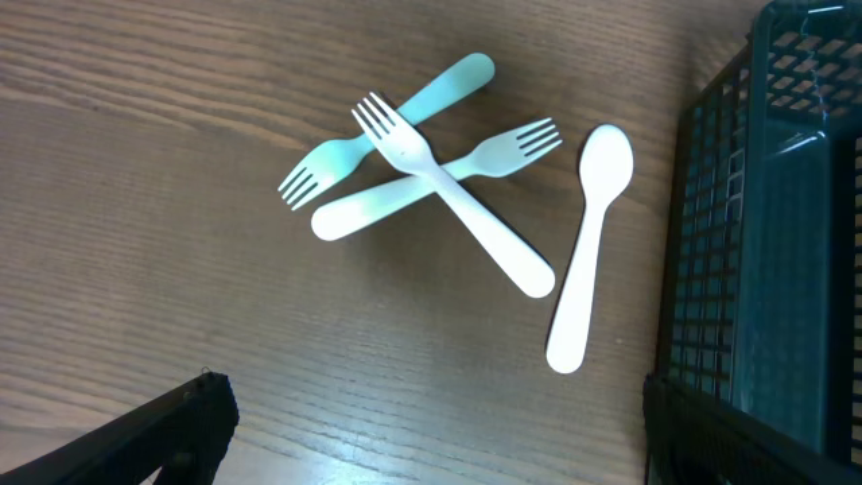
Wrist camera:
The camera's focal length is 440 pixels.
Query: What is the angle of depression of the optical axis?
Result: ~81 deg
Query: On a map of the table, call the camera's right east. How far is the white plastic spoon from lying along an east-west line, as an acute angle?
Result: ~77 deg
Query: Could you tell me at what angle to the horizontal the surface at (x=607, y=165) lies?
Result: ~2 deg
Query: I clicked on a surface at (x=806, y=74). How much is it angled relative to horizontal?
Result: ~85 deg
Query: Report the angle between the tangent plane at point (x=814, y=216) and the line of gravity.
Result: ~89 deg
